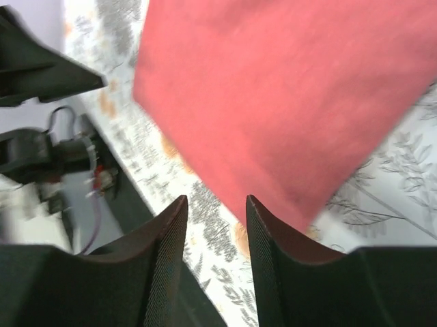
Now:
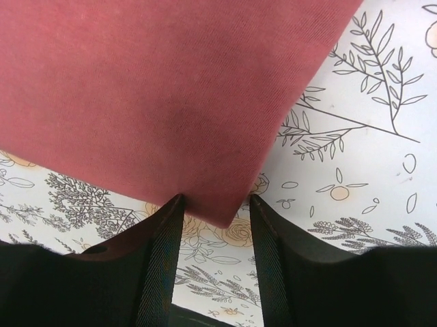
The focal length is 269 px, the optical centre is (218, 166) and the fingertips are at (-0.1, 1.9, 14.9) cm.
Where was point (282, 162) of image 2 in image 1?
[334, 226]
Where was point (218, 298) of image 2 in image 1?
out of view
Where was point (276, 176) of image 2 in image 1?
[328, 236]
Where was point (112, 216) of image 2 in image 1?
[216, 223]
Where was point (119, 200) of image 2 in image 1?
[224, 213]
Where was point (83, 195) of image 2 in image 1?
[207, 201]
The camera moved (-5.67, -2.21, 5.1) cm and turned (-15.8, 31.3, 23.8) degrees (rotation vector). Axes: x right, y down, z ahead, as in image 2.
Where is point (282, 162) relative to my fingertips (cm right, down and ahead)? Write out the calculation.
In image 1: (334, 226)
Lens distortion: small
Corrected for the turn = (334, 226) rotated by (15.8, -31.3, -23.8) degrees = (181, 131)
Shift in x = 181 - 282 = -101 px
Pixels from centre = 181 - 218 = -37 px
Depth = (focal length * move right - pixels from centre * move ahead) / shift = (269 * (-5.67) - (-37) * 5.1) / (-101) = (-1525.23 - (-188.7)) / (-101) = -1336.53 / (-101) = 13.2 cm
Right of the camera = (x - centre x) * depth / focal length = (282 - 218) * 13.2 / 269 = 3.1 cm
Down from the camera = (y - centre y) * depth / focal length = (162 - 166) * 13.2 / 269 = -0.2 cm
Offset = (right, down, depth) - fingertips = (3.1, -0.2, 13.2) - (-0.1, 1.9, 14.9) = (3.2, -2.1, -1.7) cm
Between the fingers? no
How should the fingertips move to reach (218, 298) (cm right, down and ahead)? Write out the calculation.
In image 1: out of view, so can't triangulate
Depth by eye ≈ 21.5 cm
Right of the camera = (x - centre x) * depth / focal length = (218 - 218) * 21.5 / 269 = 0.0 cm
Down from the camera = (y - centre y) * depth / focal length = (298 - 166) * 21.5 / 269 = 10.6 cm
Offset = (right, down, depth) - fingertips = (0.0, 10.6, 21.5) - (-0.1, 1.9, 14.9) = (0.1, 8.7, 6.6) cm
Between the fingers? no
